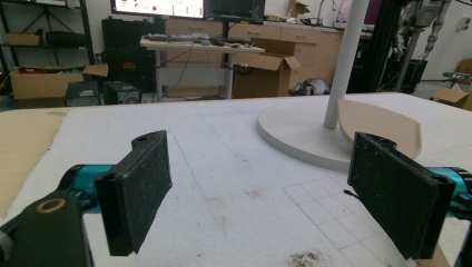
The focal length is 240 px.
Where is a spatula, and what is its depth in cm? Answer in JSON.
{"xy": [383, 130], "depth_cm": 28.1}
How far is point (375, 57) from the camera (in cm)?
137.5
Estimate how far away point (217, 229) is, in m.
0.175
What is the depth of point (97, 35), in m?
2.670
